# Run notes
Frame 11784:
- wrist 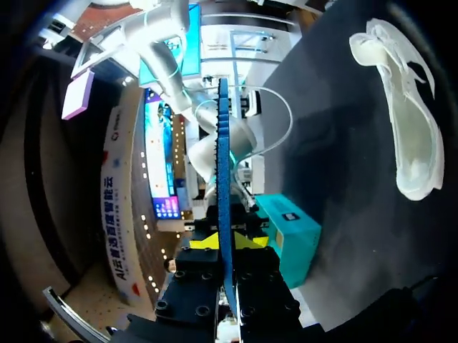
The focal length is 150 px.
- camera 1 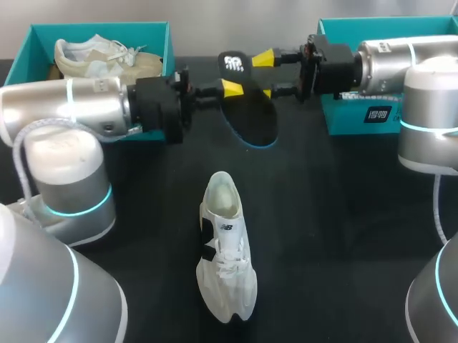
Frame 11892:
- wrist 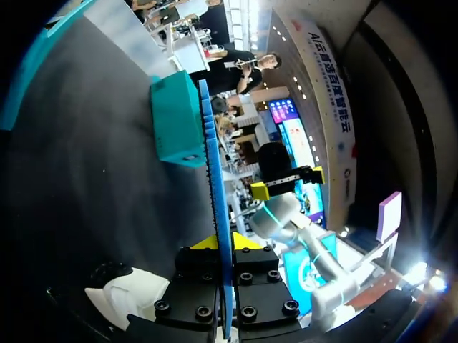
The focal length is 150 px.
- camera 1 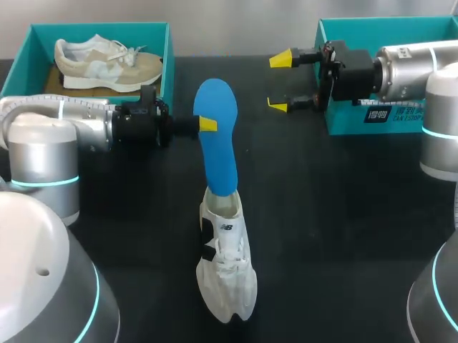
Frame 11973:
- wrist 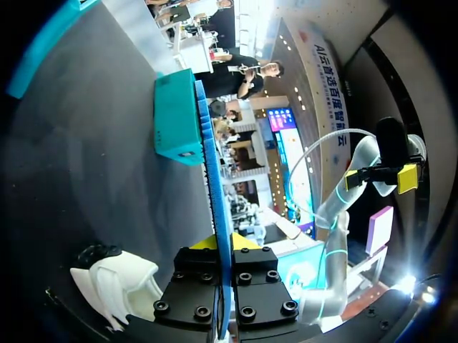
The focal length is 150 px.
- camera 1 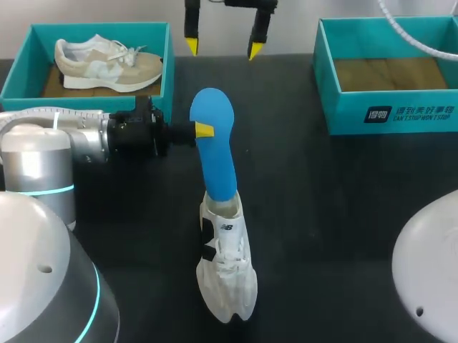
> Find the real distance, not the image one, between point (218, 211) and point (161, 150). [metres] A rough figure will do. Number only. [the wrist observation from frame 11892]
0.4
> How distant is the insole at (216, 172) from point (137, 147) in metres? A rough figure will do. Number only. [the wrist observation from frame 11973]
0.3
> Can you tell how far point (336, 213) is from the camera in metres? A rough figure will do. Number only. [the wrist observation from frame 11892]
4.9
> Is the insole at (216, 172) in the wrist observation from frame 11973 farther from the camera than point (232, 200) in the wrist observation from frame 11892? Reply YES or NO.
NO.
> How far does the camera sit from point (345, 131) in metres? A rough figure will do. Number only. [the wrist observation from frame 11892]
4.5
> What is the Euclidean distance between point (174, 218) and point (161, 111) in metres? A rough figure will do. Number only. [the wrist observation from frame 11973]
0.4
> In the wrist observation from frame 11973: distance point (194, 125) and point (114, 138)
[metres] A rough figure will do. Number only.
0.2
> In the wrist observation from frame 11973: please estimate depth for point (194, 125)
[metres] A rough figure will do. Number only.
0.4
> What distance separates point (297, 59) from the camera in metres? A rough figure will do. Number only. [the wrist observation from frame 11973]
5.1
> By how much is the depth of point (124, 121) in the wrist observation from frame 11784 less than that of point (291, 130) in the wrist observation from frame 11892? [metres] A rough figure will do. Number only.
2.0
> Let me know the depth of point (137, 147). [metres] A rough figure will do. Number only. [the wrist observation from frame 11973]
0.3
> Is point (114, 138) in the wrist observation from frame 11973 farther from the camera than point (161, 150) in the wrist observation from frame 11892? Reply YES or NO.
NO.
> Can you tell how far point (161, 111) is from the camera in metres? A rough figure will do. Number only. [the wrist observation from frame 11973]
0.4
